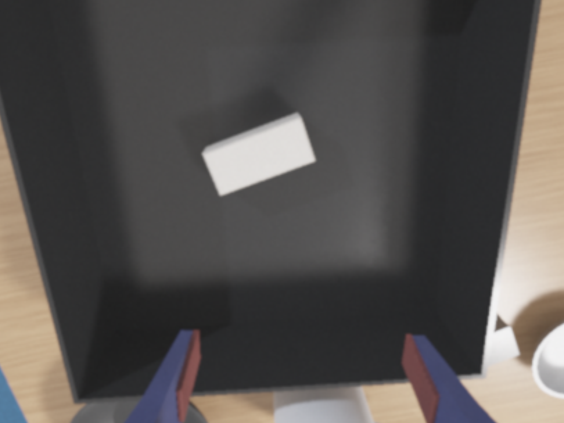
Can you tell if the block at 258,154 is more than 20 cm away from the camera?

Yep.

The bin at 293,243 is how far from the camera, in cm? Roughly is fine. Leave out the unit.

36

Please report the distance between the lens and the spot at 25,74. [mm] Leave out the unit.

258

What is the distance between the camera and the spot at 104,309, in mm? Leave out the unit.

355

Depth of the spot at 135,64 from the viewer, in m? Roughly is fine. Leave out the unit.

0.31

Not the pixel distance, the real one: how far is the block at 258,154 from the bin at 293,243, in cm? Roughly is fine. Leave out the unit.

9

